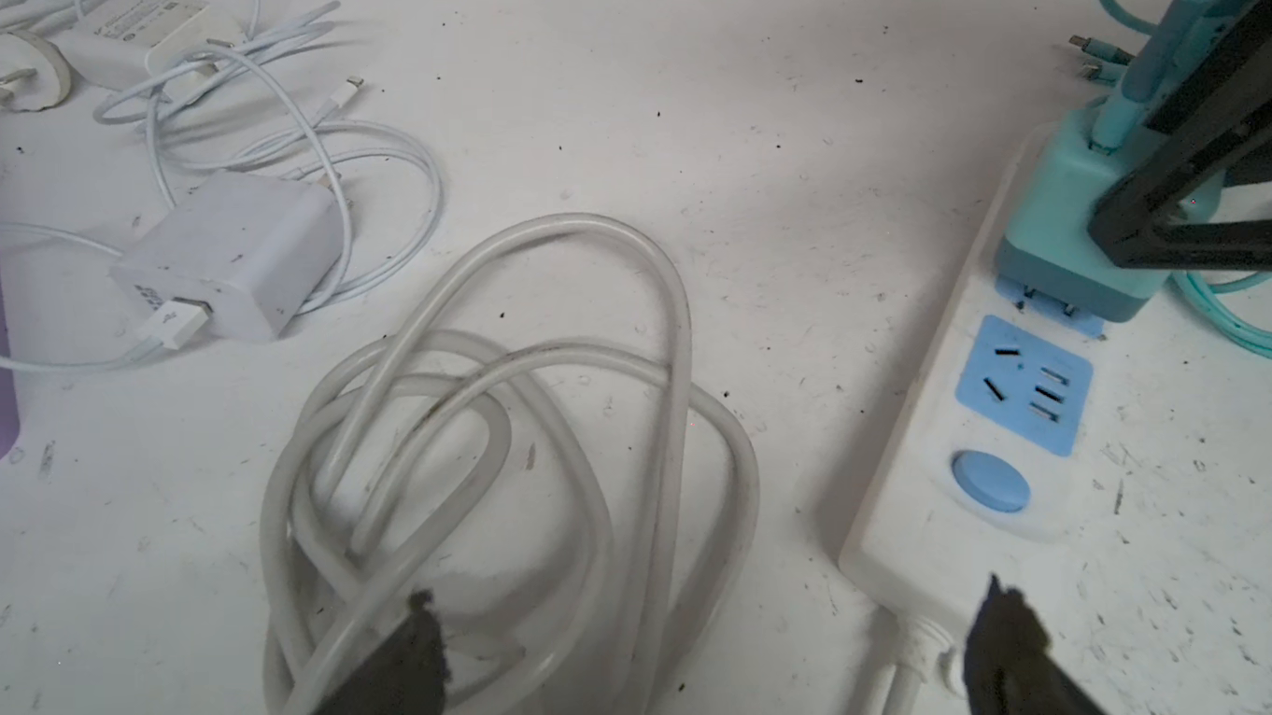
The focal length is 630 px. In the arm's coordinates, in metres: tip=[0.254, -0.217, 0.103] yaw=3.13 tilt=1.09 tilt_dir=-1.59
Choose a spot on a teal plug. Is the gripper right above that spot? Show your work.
Teal plug: at (1058, 216)
Where the gripper would land: (688, 696)
Error right in the picture ≈ 0.102 m
Error up in the picture ≈ 0.100 m
Picture right, in the arm's axes = (cos(yaw), sin(yaw)) = (cos(3.13), sin(3.13)) = (-1.000, 0.012)
Picture up, in the arm's axes = (-sin(yaw), cos(yaw)) = (-0.012, -1.000)
Move = error right × picture right + error up × picture up = 0.102 × (-1.000, 0.012) + 0.100 × (-0.012, -1.000) = (-0.103, -0.099) m
New position = tip + move = (0.254, -0.217) + (-0.103, -0.099) = (0.151, -0.316) m
Length of the move = √((-0.103)² + (-0.099)²) = 0.143 m
Lined up (within 0.02 m)? 0.143 ≥ 0.02, so no
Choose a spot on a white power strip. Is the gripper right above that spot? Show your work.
White power strip: at (923, 505)
Where the gripper would land: (688, 696)
Error right in the picture ≈ 0.063 m
Error up in the picture ≈ 0.039 m
Picture right, in the arm's axes = (cos(yaw), sin(yaw)) = (cos(3.13), sin(3.13)) = (-1.000, 0.012)
Picture up, in the arm's axes = (-sin(yaw), cos(yaw)) = (-0.012, -1.000)
Move = error right × picture right + error up × picture up = 0.063 × (-1.000, 0.012) + 0.039 × (-0.012, -1.000) = (-0.063, -0.038) m
New position = tip + move = (0.254, -0.217) + (-0.063, -0.038) = (0.191, -0.255) m
Length of the move = √((-0.063)² + (-0.038)²) = 0.074 m
Lined up (within 0.02 m)? 0.074 ≥ 0.02, so no
